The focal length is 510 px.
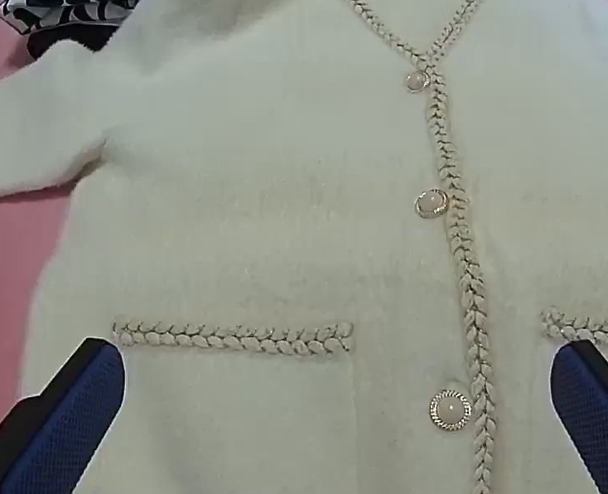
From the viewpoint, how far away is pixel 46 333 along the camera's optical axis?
31.2cm

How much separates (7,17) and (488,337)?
566 mm

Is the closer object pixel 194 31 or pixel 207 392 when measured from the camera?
pixel 207 392

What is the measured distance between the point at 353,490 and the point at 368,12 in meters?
0.40

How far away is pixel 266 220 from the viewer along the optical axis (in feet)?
1.09

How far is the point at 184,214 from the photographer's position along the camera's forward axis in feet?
1.13

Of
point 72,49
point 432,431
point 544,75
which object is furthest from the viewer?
point 72,49

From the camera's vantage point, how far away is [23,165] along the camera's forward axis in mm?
395

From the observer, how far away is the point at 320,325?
288mm

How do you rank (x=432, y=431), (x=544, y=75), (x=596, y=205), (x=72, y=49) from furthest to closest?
(x=72, y=49), (x=544, y=75), (x=596, y=205), (x=432, y=431)

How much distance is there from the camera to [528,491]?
0.762 ft

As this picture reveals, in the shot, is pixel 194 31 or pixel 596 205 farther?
pixel 194 31

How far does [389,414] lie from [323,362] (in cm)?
4.7

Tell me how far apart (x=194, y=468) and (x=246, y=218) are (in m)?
0.16

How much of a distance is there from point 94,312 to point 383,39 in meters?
0.33

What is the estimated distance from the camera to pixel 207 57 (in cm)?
43.3

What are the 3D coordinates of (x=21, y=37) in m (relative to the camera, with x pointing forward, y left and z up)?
(0.538, 0.364, 0.255)

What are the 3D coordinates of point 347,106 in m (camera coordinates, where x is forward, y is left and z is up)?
(0.383, -0.033, 0.108)

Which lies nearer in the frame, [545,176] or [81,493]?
[81,493]

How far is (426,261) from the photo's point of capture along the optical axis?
0.29 metres

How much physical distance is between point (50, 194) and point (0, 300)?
0.327ft

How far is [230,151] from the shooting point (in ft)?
1.21

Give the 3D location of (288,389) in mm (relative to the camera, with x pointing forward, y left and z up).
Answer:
(274, 9, -78)
